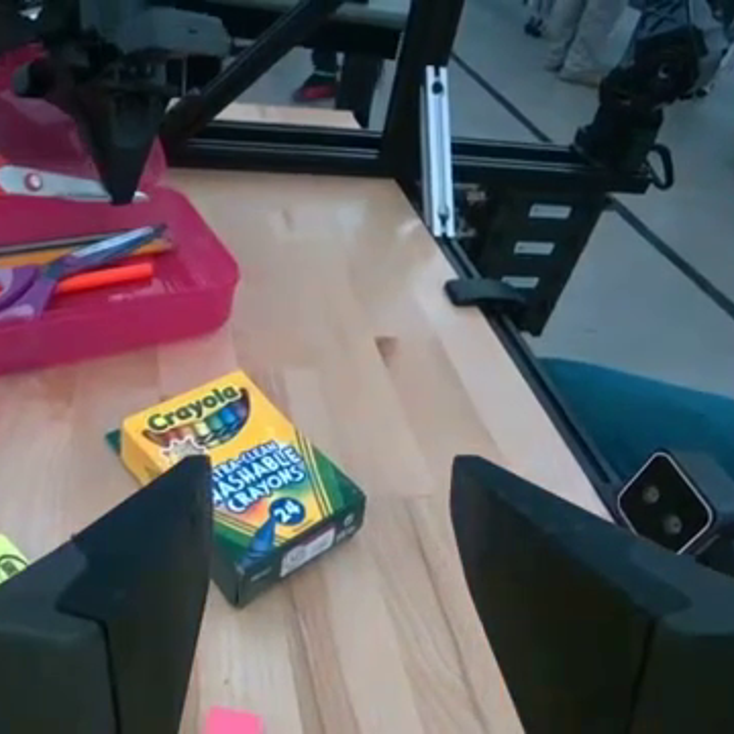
For the fingertips to be even with the orange marker seen at (x=109, y=276), the arm must advance 0.332 m.
The horizontal offset in the image from the tool tip to the orange marker seen at (x=109, y=276) is 0.121 m left.
